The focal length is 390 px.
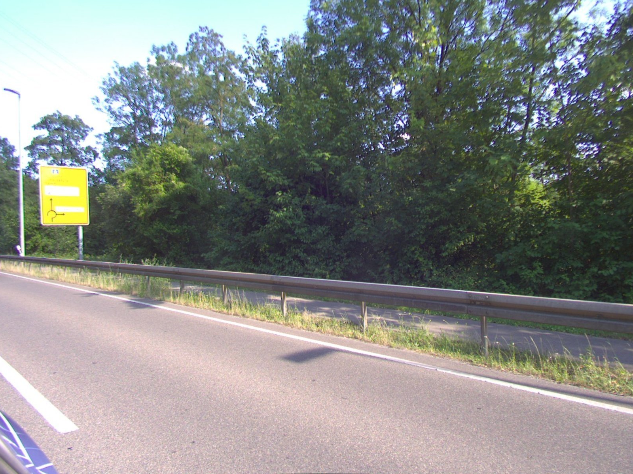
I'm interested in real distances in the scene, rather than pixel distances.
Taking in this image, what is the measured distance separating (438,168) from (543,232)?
288cm

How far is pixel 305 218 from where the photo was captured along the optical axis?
12.0m

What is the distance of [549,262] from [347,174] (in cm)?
652

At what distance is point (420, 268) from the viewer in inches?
386

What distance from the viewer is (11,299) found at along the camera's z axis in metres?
10.6

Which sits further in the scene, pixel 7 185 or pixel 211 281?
pixel 7 185

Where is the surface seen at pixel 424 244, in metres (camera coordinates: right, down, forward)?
(3.09, 0.21, 11.20)

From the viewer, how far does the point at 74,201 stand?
2416 centimetres

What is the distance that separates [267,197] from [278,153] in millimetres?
1448

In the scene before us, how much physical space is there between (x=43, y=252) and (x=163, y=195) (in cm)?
2806

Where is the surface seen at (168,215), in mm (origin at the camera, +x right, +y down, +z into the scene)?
(-7116, -1018, 19117)

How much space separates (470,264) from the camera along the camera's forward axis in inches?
433

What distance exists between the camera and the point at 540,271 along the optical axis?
25.1ft

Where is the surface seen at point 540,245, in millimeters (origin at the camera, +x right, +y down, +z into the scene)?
(4741, 179, 8263)

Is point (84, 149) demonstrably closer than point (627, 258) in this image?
No

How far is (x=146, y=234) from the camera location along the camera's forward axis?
18926mm

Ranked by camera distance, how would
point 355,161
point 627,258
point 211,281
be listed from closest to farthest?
1. point 627,258
2. point 211,281
3. point 355,161

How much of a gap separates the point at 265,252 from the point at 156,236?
23.2 feet

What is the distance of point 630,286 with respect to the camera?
301 inches

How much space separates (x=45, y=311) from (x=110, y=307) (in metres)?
1.24

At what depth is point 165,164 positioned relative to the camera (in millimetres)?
19013

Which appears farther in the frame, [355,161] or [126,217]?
[126,217]

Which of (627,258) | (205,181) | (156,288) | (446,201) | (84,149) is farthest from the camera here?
(84,149)
